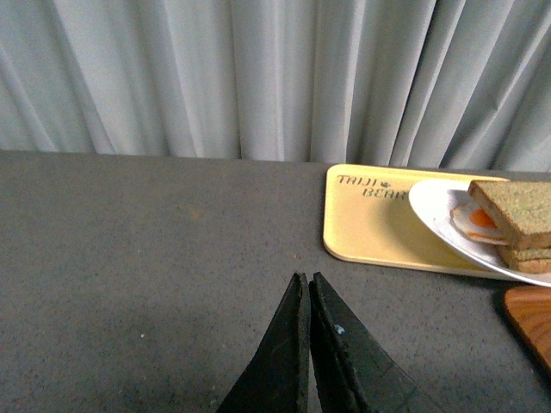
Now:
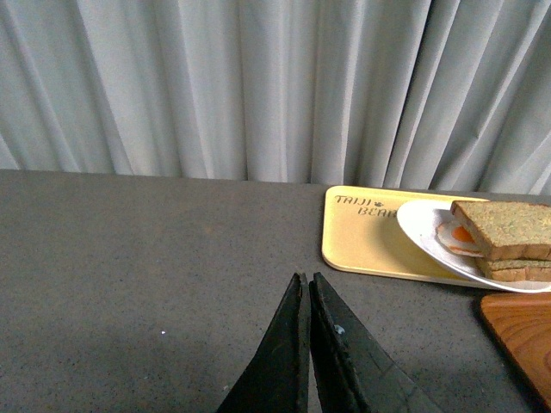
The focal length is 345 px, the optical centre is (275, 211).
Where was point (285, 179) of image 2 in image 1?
[282, 157]
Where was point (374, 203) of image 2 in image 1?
[380, 183]
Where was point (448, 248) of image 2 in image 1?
[465, 234]
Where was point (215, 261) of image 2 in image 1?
[203, 251]
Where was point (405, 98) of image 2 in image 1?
[417, 64]
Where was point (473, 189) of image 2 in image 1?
[487, 167]
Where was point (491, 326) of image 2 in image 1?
[517, 325]
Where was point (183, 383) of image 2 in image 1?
[164, 397]
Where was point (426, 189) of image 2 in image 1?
[437, 167]
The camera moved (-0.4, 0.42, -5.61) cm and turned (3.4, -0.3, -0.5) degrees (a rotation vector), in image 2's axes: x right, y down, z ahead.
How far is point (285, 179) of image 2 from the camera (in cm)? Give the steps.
In image 1: (282, 157)
Lens distortion: small
Corrected for the turn = (282, 157) rotated by (-3.4, 0.3, 0.5) degrees = (284, 178)
Shift in x = 284 - 285 = -1 px, too small to triangulate
Depth by eye ≈ 69.5 cm
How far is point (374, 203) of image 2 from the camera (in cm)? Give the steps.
In image 1: (380, 183)
Lens distortion: small
Corrected for the turn = (380, 183) rotated by (-3.4, 0.3, 0.5) degrees = (382, 204)
Shift in x = 382 - 374 = 8 px, too small to triangulate
Depth by eye ≈ 61.5 cm
